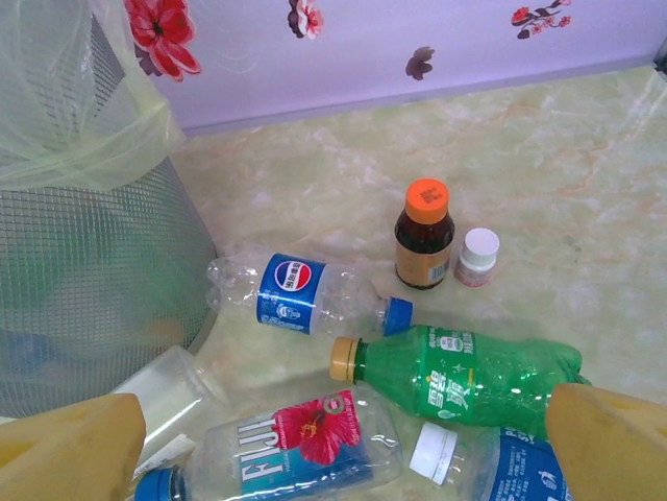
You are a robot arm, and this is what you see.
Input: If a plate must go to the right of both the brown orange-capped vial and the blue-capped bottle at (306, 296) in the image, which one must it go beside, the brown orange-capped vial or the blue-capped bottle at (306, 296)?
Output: the brown orange-capped vial
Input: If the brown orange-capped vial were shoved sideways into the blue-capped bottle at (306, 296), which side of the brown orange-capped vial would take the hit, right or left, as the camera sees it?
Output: left
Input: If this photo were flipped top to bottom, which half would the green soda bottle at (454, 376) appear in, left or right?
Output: right
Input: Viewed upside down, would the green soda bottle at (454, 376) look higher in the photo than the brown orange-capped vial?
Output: yes
